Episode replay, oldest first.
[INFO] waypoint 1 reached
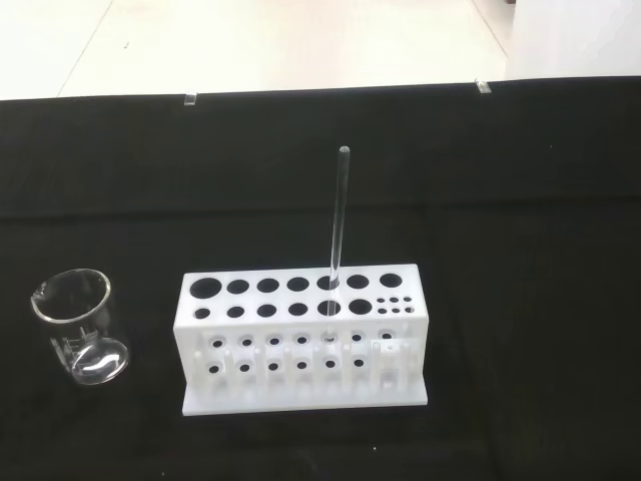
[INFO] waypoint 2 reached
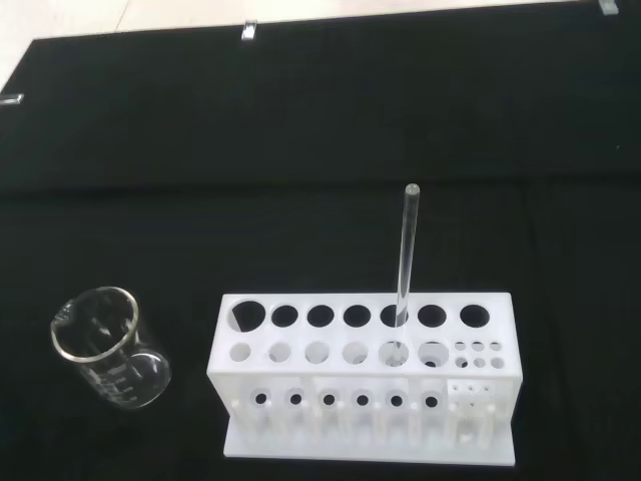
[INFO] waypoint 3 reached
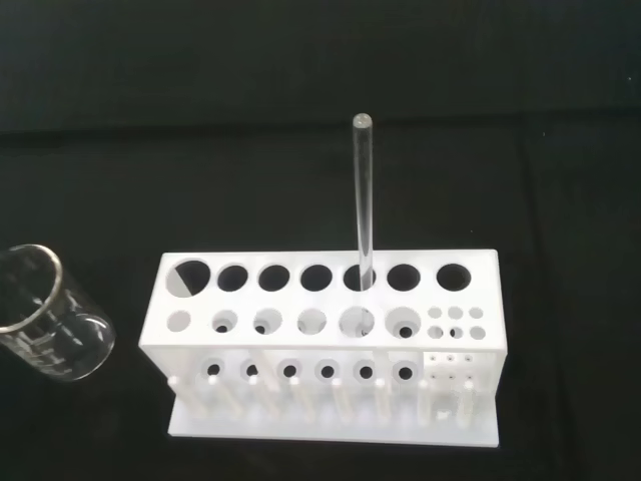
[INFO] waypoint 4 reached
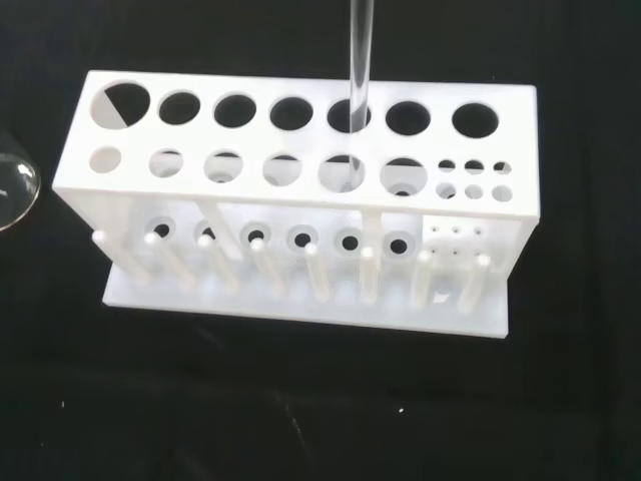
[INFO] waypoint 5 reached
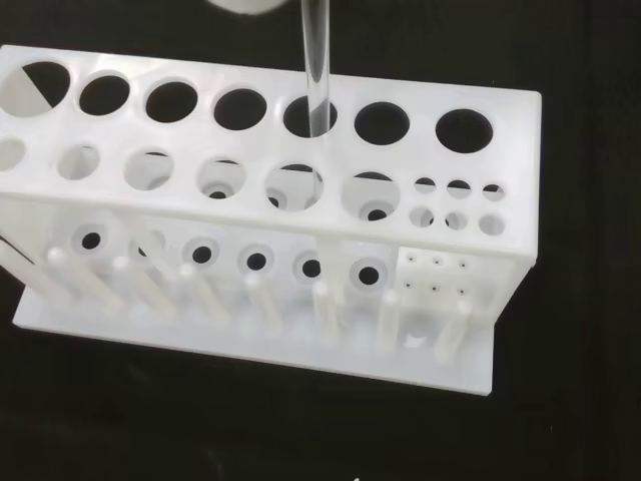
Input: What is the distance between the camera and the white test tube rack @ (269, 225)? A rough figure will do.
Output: ~0.22 m
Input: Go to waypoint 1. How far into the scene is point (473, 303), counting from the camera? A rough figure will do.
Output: ~0.68 m
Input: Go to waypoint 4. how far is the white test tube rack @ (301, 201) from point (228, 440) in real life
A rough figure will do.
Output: ~0.14 m
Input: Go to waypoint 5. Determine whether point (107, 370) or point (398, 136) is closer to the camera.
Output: Point (107, 370)
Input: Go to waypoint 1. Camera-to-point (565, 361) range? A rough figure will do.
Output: ~0.61 m
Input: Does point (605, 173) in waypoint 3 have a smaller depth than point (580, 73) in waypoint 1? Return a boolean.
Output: True
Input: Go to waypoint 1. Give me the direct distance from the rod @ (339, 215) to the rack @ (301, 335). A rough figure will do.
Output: ~0.12 m
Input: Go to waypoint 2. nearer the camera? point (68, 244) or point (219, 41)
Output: Point (68, 244)
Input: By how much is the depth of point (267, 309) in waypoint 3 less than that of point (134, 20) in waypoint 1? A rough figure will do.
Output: 2.65 m
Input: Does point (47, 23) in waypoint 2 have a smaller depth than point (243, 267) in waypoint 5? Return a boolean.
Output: False
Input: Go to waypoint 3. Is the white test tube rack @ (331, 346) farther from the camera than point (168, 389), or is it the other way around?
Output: Point (168, 389)
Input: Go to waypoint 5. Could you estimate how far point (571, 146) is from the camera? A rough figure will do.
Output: ~0.33 m
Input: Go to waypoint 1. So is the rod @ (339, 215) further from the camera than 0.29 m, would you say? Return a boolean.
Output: True
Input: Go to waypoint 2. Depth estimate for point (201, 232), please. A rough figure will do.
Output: ~0.66 m
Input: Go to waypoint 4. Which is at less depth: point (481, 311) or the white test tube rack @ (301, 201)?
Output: The white test tube rack @ (301, 201)
